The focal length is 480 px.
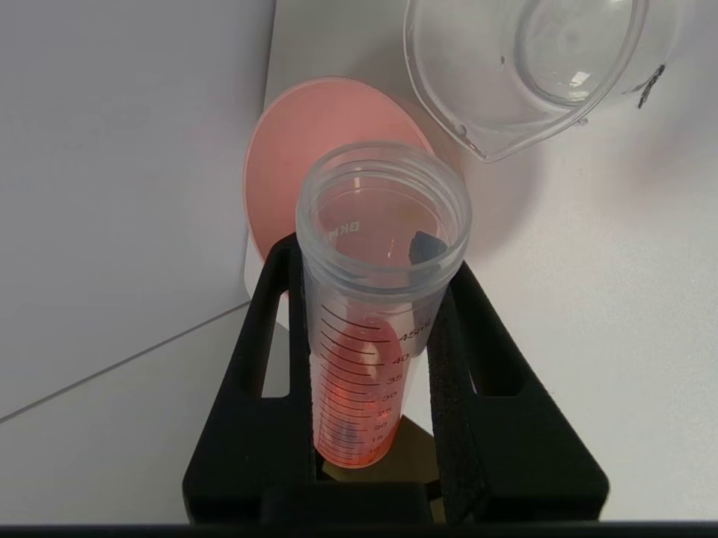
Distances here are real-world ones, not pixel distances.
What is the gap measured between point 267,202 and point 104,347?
0.179 m

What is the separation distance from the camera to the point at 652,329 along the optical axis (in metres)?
0.275

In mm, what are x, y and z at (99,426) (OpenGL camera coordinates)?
(-226, -138, -404)

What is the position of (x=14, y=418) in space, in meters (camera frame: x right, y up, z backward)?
(-0.248, -0.107, -0.327)

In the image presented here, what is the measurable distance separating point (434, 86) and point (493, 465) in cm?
27.4

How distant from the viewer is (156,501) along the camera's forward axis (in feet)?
1.762

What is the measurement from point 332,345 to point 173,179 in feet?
0.927

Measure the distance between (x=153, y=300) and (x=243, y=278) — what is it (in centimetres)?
10.6

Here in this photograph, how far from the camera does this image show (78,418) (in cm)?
37.8

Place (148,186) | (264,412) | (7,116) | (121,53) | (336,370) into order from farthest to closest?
(148,186), (121,53), (7,116), (336,370), (264,412)

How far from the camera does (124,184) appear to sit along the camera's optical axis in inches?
12.41

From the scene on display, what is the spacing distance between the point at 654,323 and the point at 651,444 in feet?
0.253

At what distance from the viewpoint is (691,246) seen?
25.2 cm

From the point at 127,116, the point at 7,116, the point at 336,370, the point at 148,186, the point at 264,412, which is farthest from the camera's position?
the point at 148,186

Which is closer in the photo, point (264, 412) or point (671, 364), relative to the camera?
point (264, 412)

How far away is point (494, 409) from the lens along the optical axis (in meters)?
0.077

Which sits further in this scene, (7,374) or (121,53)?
(7,374)

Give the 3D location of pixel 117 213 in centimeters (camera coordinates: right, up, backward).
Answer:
(-16.7, 3.9, -32.1)

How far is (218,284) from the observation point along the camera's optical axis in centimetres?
44.6

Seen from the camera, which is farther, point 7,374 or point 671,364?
point 7,374

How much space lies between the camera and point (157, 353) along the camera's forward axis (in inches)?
16.59

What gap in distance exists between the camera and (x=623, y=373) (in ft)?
0.959

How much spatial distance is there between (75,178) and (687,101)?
0.333m
